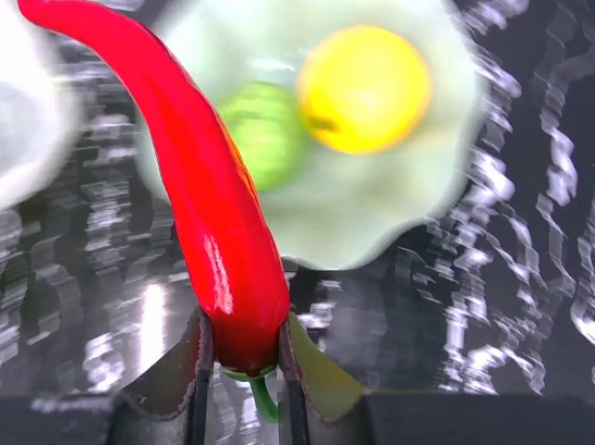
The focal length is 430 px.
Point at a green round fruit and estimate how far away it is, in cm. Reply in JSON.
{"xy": [262, 116], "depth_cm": 27.3}
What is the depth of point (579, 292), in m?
0.32
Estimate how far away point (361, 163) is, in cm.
32.8
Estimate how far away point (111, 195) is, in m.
0.36
